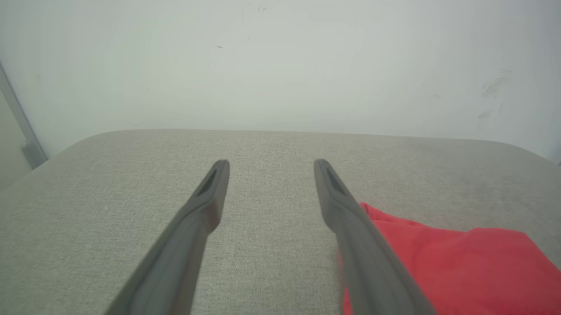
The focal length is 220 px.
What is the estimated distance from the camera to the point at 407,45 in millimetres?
584

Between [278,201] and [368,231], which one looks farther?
[278,201]

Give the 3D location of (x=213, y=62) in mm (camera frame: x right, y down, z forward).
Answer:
(-179, -232, 584)

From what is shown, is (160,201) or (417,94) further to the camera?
(417,94)

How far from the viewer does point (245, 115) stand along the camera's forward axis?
658 mm

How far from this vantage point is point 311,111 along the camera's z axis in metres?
0.660

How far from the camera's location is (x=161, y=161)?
0.360 metres

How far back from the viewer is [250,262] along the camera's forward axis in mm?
212

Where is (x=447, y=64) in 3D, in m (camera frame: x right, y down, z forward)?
(0.489, -0.242, 0.613)

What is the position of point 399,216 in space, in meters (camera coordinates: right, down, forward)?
(0.154, 0.088, 0.274)

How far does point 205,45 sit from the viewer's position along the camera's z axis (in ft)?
1.849

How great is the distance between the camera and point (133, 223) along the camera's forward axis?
245 millimetres

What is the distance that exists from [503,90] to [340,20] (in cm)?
58.8

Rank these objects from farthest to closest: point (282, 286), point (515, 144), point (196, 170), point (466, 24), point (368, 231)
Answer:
1. point (515, 144)
2. point (466, 24)
3. point (196, 170)
4. point (282, 286)
5. point (368, 231)

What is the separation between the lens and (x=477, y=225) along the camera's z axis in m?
0.265

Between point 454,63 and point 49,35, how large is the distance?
44.28 inches

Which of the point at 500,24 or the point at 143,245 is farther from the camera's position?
the point at 500,24

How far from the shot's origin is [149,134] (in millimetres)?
461

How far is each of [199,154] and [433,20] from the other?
0.676 m

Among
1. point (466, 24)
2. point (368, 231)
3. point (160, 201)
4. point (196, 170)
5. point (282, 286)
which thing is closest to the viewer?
point (368, 231)

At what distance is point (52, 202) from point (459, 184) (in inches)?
23.38

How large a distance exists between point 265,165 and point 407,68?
0.533 metres

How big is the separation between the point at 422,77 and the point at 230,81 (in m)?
0.561
